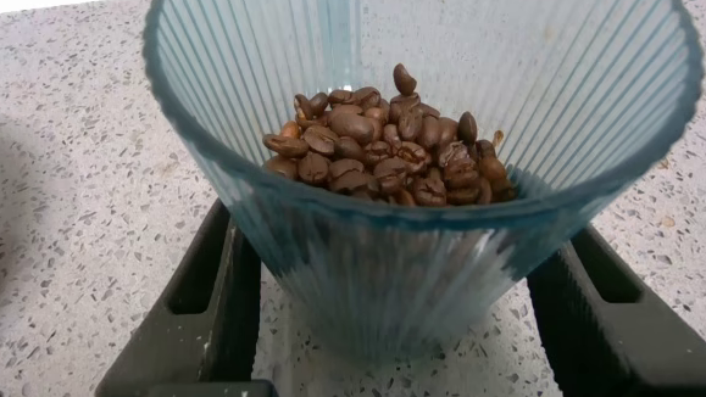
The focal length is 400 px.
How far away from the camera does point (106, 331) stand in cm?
14.2

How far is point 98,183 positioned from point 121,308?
0.067 m

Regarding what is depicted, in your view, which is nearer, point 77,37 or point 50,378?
point 50,378

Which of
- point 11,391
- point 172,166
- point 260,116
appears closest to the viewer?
point 260,116

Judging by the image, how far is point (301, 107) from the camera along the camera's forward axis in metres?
0.124

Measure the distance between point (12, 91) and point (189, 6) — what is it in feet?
0.697

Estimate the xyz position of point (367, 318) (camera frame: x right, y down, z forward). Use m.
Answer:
(0.003, 0.024, 0.080)

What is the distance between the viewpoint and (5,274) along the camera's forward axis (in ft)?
0.512

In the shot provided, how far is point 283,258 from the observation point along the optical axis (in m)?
0.069

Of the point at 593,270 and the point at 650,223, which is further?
the point at 650,223

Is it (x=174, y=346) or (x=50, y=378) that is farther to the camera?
(x=50, y=378)

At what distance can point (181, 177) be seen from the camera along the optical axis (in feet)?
0.595

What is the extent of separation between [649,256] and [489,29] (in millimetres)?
115

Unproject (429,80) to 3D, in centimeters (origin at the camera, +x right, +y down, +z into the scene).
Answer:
(2.4, -3.6, 12.1)

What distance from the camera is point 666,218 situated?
160mm

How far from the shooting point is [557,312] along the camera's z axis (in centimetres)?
8.6

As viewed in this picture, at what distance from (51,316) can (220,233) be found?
103mm

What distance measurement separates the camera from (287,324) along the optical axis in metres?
0.142

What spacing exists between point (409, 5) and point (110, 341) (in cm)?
15.0

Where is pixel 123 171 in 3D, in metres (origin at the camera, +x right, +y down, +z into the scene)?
(-0.108, -0.013, 0.185)

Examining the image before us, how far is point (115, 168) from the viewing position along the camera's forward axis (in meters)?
0.186

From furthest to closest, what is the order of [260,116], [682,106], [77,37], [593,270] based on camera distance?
[77,37] > [260,116] > [593,270] > [682,106]

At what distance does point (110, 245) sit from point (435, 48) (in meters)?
0.148
